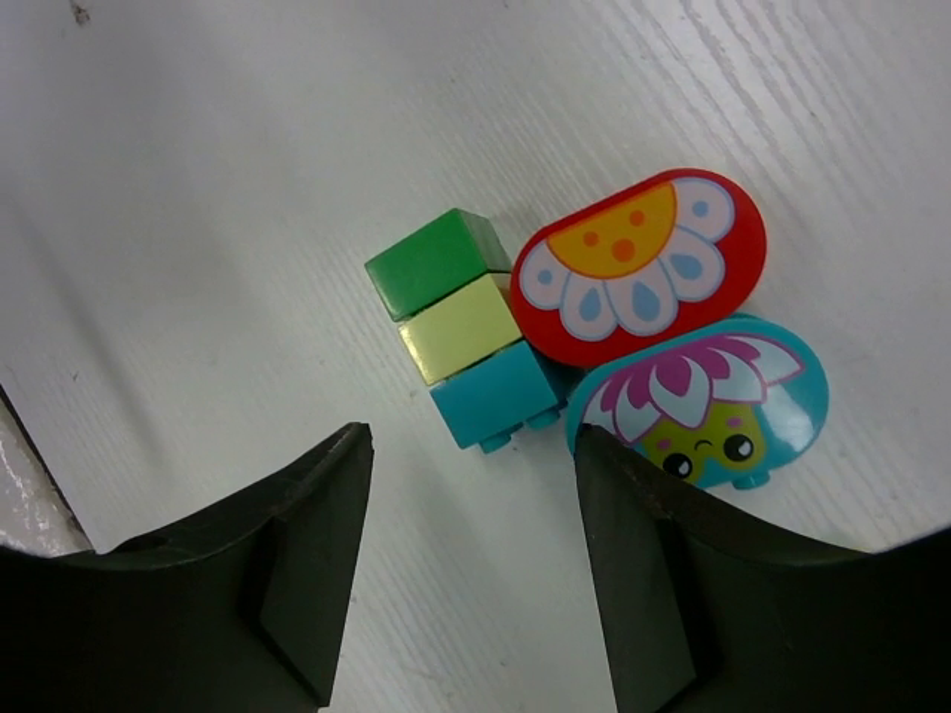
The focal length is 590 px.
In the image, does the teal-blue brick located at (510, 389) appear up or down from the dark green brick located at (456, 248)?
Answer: down
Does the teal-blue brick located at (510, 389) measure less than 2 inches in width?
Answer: yes
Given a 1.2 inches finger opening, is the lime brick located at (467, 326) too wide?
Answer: no
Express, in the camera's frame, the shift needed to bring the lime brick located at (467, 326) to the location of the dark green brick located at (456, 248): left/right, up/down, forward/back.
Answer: left by 0.1 inches, up by 0.8 inches, back by 0.1 inches
